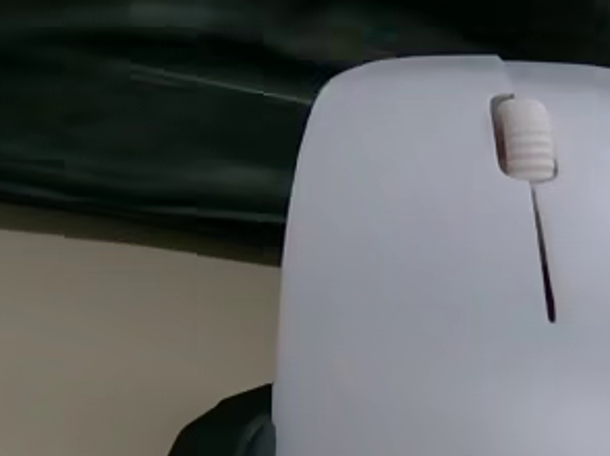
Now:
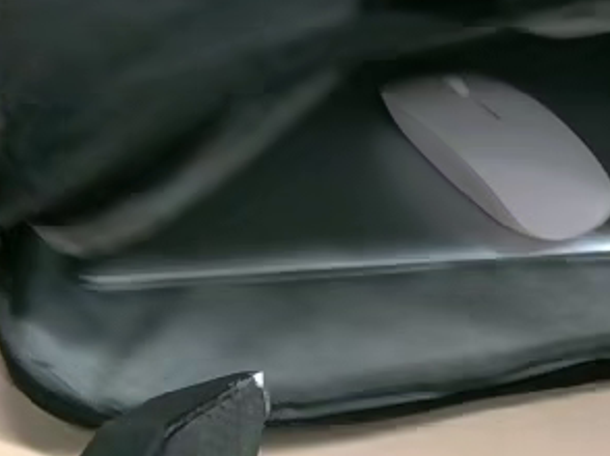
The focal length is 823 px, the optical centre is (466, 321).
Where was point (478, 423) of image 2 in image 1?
hidden
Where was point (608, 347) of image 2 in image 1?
out of view
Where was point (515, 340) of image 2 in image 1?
hidden
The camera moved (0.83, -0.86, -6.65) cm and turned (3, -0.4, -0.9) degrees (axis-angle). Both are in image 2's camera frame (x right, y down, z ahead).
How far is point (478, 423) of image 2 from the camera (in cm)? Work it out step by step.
Same point in image 1: hidden, so can't triangulate
Depth by eye ≈ 25.3 cm
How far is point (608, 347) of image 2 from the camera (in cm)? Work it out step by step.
Same point in image 1: out of view, so can't triangulate
Depth by eye ≈ 27.9 cm
